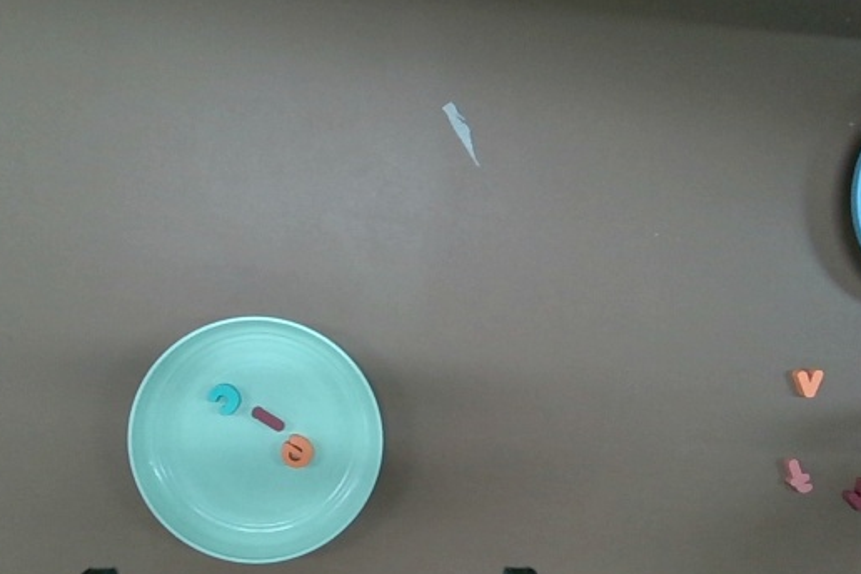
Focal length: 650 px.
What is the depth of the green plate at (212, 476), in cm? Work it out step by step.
Physical size ≈ 19.6 cm
Edge pixels: (129, 440), (381, 440)
Size in the image = 381 − 129 = 252 px
Depth = focal length × physical size / size in the image = 650 × 19.6 / 252 = 50.6 cm
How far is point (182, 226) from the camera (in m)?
0.509
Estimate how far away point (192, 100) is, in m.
0.499
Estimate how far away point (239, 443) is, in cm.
52.4
